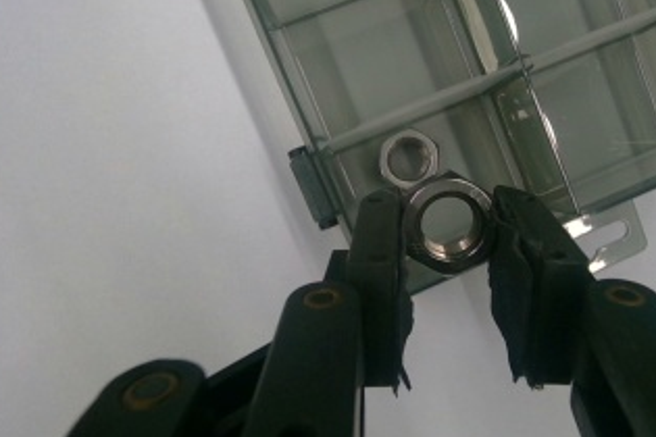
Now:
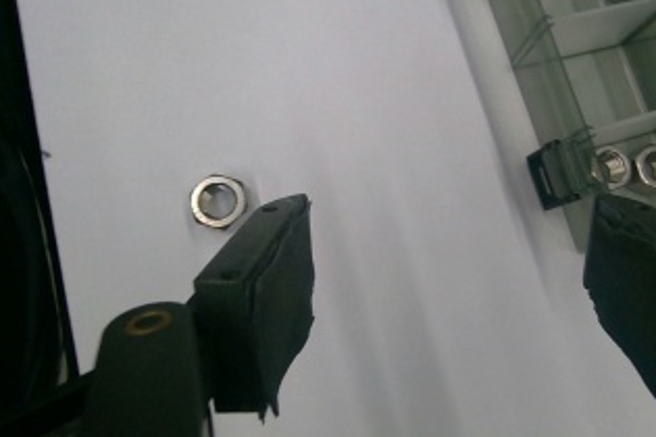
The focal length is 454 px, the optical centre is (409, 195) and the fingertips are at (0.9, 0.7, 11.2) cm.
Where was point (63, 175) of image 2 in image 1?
out of view
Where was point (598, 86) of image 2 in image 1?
[405, 36]
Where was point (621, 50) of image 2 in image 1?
out of view
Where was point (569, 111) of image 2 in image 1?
[303, 106]
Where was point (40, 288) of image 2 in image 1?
out of view
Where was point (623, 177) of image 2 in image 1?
[427, 171]
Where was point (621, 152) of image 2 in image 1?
[426, 136]
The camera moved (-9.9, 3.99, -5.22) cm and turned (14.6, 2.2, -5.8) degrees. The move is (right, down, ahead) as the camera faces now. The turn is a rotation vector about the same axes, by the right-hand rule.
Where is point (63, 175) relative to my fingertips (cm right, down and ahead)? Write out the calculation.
Match in image 1: out of view, so can't triangulate
Depth by eye ≈ 18.1 cm
Right of the camera = (x - centre x) * depth / focal length = (63 - 409) * 18.1 / 454 = -13.8 cm
Down from the camera = (y - centre y) * depth / focal length = (175 - 195) * 18.1 / 454 = -0.8 cm
Offset = (right, down, depth) - fingertips = (-13.8, -0.8, 18.1) - (0.9, 0.7, 11.2) = (-14.7, -1.5, 6.9) cm
Between the fingers? no
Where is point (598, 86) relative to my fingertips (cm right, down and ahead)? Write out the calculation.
Match in image 1: (405, 36)
Lens distortion: small
With the camera's turn undone = (405, 36) rotated by (-14.6, -2.2, 5.8) degrees = (398, 157)
Disparity in x = 398 - 598 = -200 px
Pixels from centre = 398 - 409 = -11 px
Depth = (focal length * move right - pixels from centre * move ahead) / disparity = (454 * (-9.9) - (-11) * (-5.22)) / (-200) = (-4494.6 - 57.42) / (-200) = -4552.02 / (-200) = 22.8 cm
Right of the camera = (x - centre x) * depth / focal length = (598 - 409) * 22.8 / 454 = 9.5 cm
Down from the camera = (y - centre y) * depth / focal length = (86 - 195) * 22.8 / 454 = -5.5 cm
Offset = (right, down, depth) - fingertips = (9.5, -5.5, 22.8) - (0.9, 0.7, 11.2) = (8.6, -6.2, 11.6) cm
Between the fingers? no
